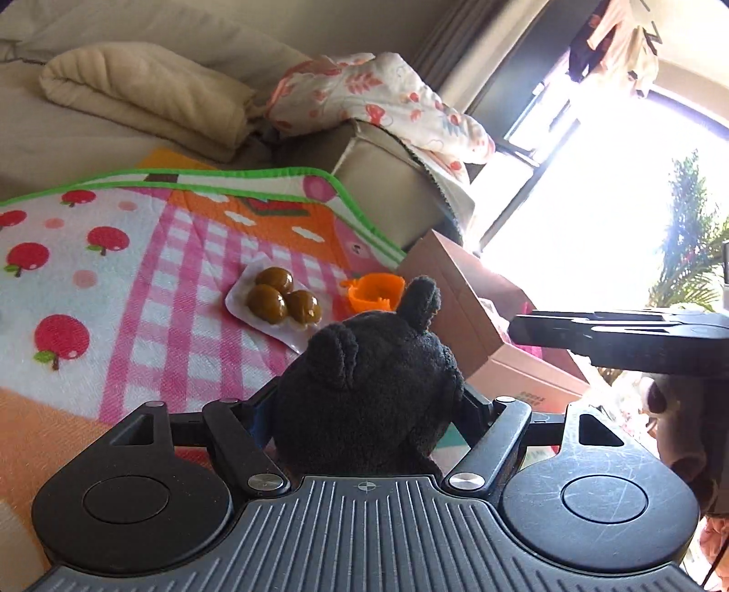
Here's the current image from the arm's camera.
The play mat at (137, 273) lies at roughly 7in from the camera.
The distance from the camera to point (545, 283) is 93in.
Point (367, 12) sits 34in from the camera.
